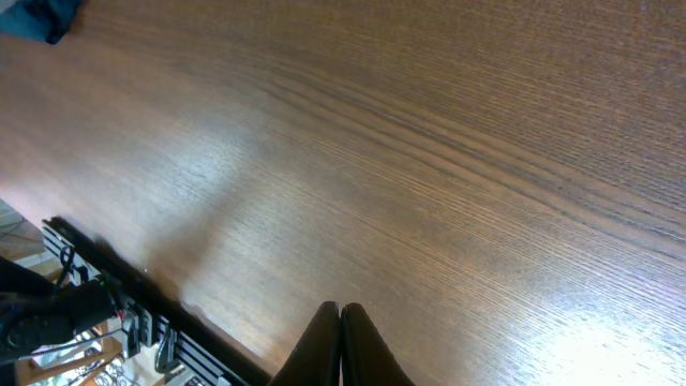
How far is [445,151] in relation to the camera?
252 mm

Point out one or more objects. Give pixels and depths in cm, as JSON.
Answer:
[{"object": "table", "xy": [430, 161], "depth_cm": 25.9}]

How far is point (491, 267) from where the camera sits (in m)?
0.256

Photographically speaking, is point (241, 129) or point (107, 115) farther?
point (107, 115)

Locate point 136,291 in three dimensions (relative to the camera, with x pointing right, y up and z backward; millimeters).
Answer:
(-293, -143, -498)

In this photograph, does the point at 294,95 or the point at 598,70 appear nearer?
the point at 598,70

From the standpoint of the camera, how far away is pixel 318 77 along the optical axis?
0.286 meters

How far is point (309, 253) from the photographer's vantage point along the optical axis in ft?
1.107

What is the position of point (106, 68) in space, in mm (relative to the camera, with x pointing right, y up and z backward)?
(-286, 152, -423)

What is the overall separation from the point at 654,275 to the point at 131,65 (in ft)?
1.678

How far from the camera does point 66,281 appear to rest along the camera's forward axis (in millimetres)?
557

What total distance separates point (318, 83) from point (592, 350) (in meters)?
0.280

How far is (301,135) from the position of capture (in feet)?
1.011

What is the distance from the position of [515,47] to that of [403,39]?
0.074 m

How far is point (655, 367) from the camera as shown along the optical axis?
22.1 cm

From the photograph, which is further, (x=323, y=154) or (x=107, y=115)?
(x=107, y=115)

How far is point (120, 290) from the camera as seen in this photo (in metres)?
0.492

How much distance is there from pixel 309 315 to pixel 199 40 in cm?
29.7
